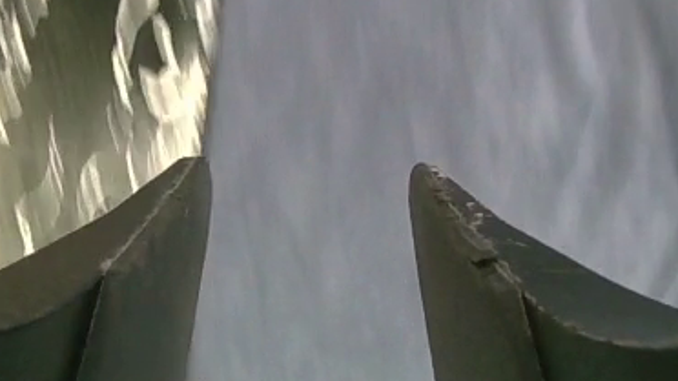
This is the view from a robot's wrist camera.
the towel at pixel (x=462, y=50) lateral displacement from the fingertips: right 3 in
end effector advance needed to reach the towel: 6 in
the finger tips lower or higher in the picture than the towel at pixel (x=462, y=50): lower
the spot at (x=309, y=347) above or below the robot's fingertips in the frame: below
